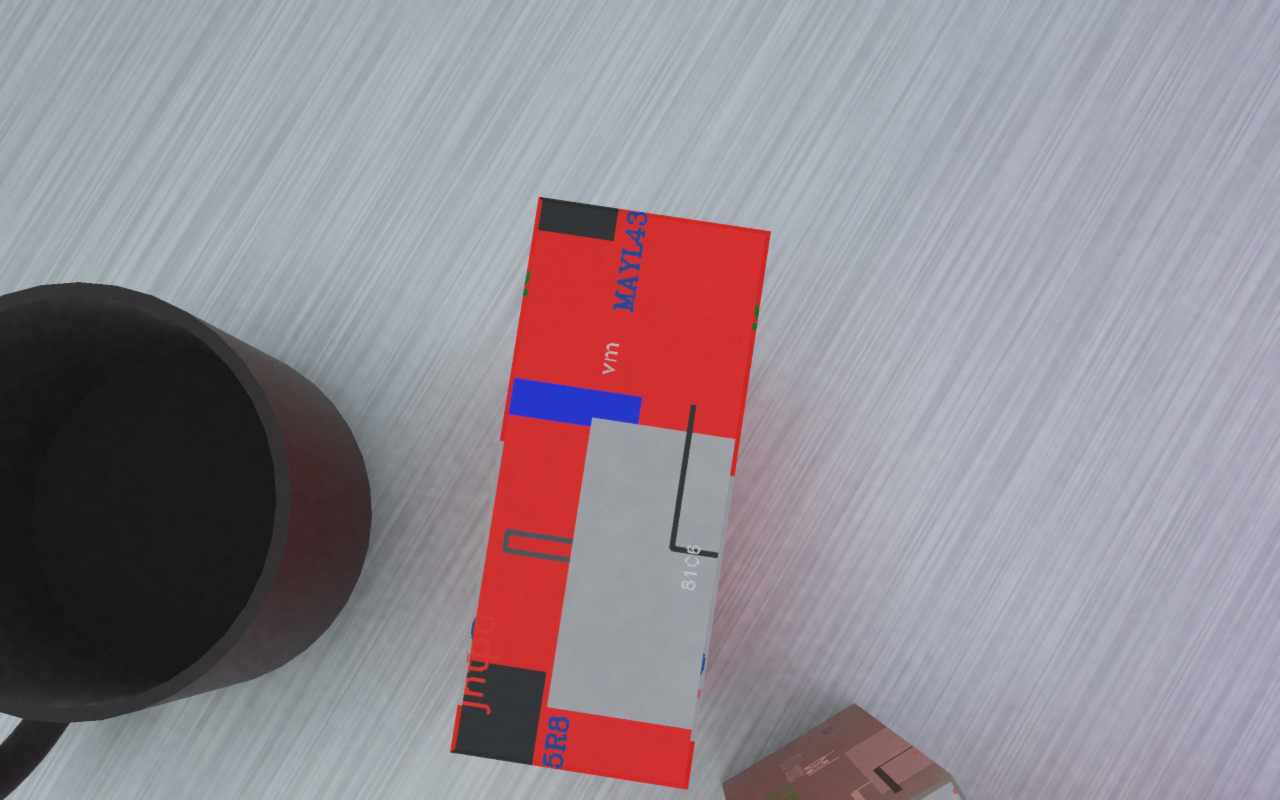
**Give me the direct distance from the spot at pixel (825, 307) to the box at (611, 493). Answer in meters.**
0.194

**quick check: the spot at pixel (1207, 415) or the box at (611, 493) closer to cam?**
box at (611, 493)

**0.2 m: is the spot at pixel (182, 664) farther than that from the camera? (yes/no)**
Yes.

